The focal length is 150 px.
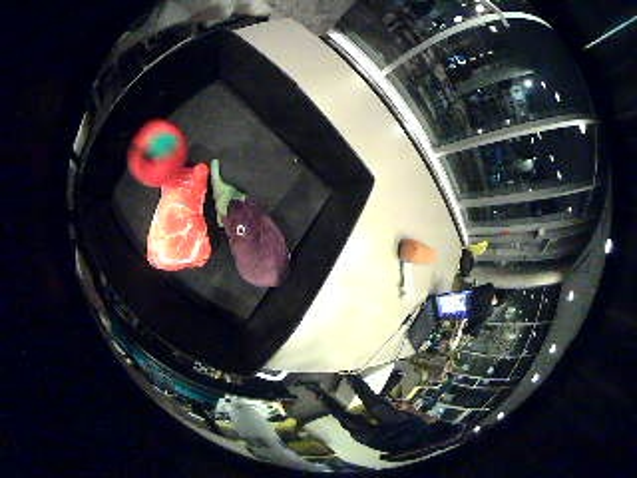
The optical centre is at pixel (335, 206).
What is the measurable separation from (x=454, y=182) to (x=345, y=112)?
2778mm

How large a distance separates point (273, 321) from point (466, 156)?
359.9 centimetres

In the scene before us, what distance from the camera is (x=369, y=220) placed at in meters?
0.428

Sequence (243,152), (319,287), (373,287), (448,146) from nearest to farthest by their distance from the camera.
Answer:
(319,287)
(243,152)
(373,287)
(448,146)

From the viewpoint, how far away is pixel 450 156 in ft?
6.971

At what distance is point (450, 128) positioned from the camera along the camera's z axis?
1.616 metres

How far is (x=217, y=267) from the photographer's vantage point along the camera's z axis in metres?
0.202

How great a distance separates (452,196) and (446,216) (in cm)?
171.2

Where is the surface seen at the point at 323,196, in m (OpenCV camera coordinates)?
(-0.032, -0.009, 0.338)

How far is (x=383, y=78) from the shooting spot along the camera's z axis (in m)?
1.294

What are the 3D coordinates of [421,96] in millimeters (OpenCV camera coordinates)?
(1059, -1313, 1495)

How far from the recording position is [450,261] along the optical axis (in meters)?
0.862

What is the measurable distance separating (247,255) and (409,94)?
217.1cm

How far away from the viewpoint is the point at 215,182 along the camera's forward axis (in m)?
0.201

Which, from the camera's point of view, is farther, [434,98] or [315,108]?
[434,98]

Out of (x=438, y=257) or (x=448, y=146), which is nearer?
(x=438, y=257)

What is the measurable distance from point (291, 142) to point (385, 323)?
0.650m

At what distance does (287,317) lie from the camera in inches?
6.38

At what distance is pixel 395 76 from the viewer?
137.0cm

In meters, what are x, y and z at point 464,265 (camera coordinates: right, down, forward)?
(1.814, 0.943, 1.592)

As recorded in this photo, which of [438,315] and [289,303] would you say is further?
[438,315]

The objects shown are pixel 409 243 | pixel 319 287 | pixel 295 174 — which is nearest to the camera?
pixel 319 287

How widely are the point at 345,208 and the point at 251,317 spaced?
0.275m
